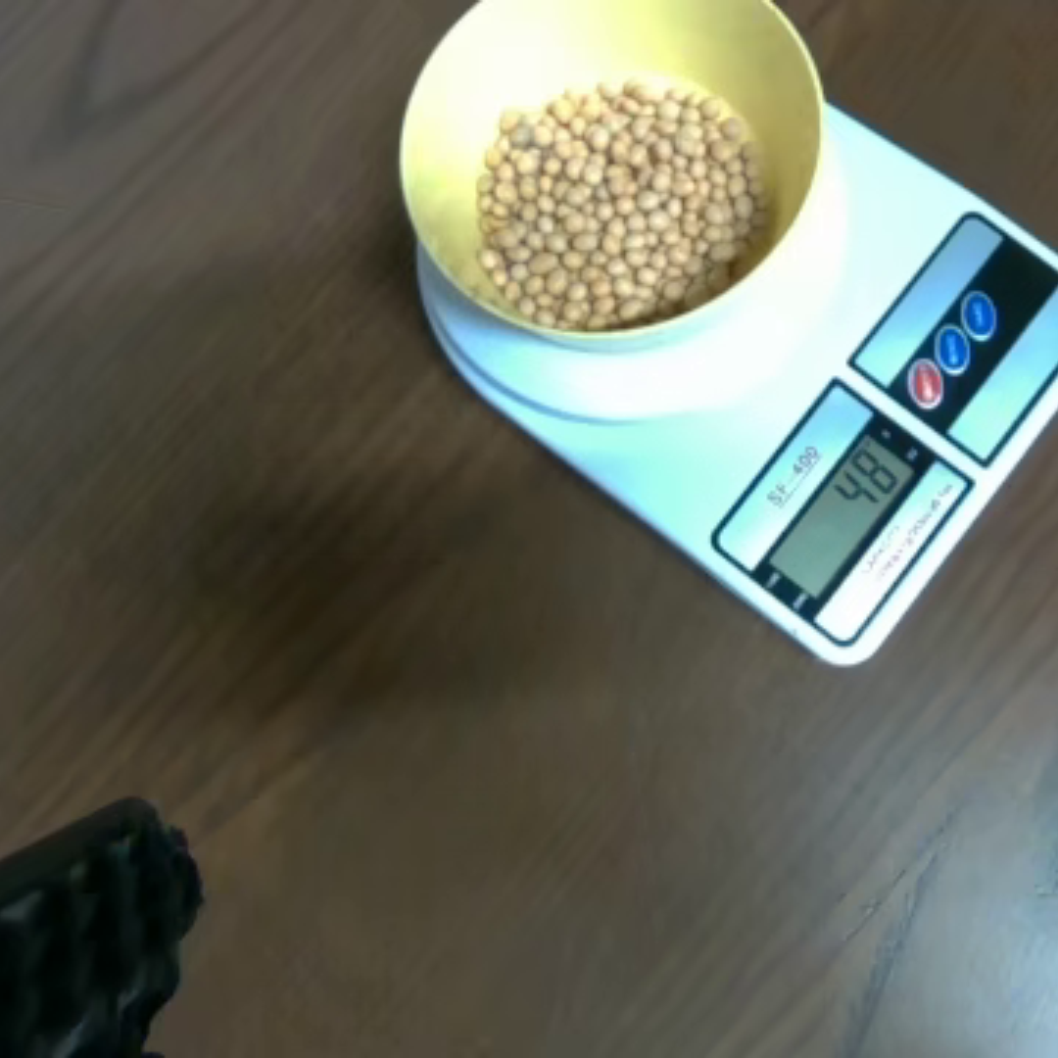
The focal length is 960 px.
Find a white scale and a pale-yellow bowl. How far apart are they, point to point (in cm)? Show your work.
White scale: at (815, 436), depth ≈ 30.3 cm
Pale-yellow bowl: at (527, 48), depth ≈ 29.1 cm
Offset across the image ≈ 14.8 cm
Depth offset = 30.3 − 29.1 = 1.2 cm
Distance = √(offset across the image² + depth offset²) = √(14.8² + 1.2²) = 14.8 cm
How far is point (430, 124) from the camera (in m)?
0.277
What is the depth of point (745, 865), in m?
0.297
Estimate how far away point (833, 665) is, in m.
0.307
